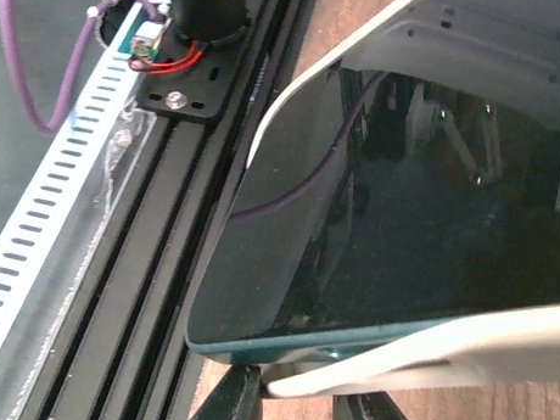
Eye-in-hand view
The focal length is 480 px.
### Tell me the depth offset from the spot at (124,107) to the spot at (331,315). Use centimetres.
-30.9

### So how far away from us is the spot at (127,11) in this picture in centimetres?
43.9

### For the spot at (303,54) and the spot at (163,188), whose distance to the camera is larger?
spot at (303,54)

